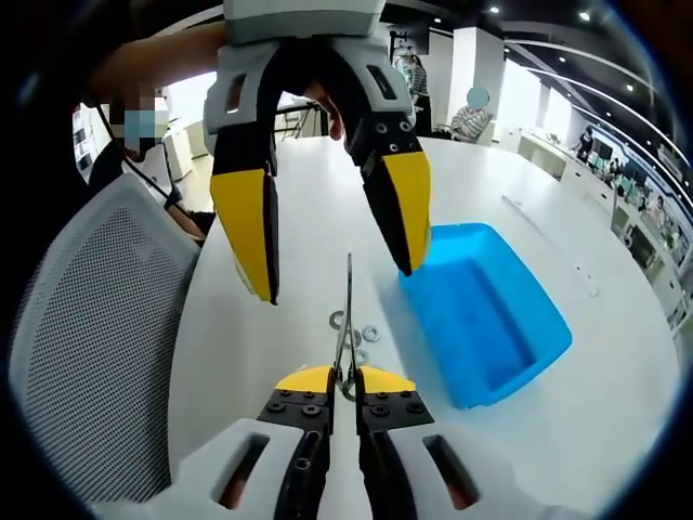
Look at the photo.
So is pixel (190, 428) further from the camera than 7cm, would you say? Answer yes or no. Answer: Yes
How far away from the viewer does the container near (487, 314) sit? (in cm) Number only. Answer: 20.1
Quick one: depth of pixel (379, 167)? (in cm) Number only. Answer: 8.5
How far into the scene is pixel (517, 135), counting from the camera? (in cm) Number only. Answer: 195.7
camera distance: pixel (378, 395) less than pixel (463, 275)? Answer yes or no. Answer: Yes
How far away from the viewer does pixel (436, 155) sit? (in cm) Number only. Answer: 56.5
